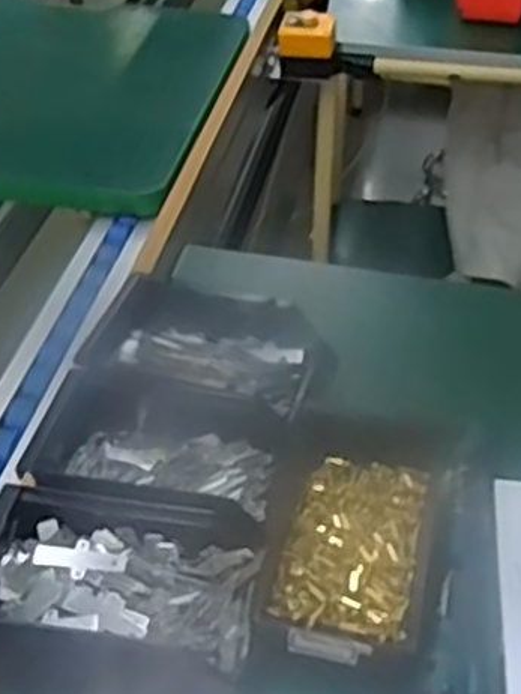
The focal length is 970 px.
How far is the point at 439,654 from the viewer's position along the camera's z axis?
0.58m

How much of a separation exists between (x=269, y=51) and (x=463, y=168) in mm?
637

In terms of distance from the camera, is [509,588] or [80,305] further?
[80,305]

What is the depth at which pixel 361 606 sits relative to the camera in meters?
0.61

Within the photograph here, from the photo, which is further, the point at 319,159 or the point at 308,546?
the point at 319,159

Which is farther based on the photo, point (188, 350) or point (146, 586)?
point (188, 350)

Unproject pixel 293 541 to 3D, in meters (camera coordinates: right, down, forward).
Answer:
(0.022, 0.130, 0.646)

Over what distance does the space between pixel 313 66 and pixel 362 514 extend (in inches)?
32.97

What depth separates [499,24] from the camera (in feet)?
4.67

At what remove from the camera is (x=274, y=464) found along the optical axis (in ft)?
2.31

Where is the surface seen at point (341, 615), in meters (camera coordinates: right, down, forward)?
(0.051, 0.167, 0.603)

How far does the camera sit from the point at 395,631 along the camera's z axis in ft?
1.95

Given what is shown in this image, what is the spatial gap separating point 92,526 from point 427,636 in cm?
22.4

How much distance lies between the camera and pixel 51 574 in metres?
0.61

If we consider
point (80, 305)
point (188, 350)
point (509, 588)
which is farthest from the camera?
point (80, 305)

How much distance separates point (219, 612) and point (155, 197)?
49.8 cm

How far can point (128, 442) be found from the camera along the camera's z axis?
719 millimetres

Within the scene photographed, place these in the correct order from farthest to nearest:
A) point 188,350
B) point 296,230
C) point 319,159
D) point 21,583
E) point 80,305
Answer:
point 296,230 > point 319,159 > point 80,305 > point 188,350 > point 21,583

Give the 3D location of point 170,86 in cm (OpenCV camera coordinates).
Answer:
(-12.0, -35.0, 132.9)

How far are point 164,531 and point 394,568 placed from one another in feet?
0.50

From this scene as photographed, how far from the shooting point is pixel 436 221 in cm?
201.4

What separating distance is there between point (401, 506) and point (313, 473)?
68 millimetres

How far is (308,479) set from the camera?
2.278ft
